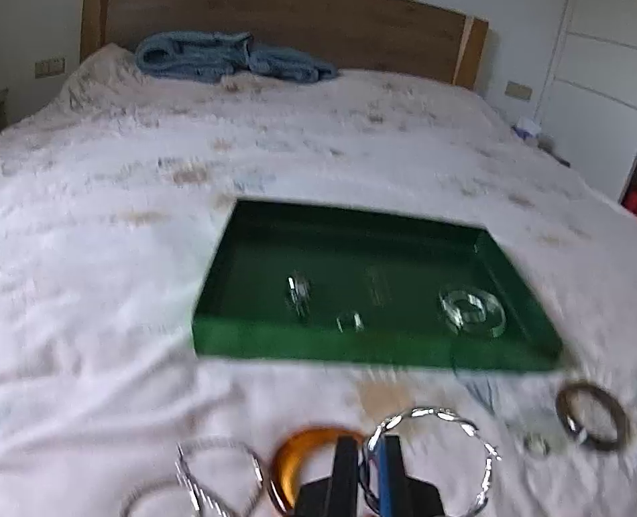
### Between the surface at column 560, row 187 and the surface at column 330, row 256, which is further from where the shot was taken?
The farther one is the surface at column 560, row 187.

### Depth of the surface at column 609, row 321 from the viewer?
Close to 388 millimetres.

### Compute the depth of the surface at column 114, row 336 in camera coordinates.
297 millimetres, roughly.

### Quick sanity check: the surface at column 166, row 33 more than 3000 millimetres out from the camera? Return a boolean.
False

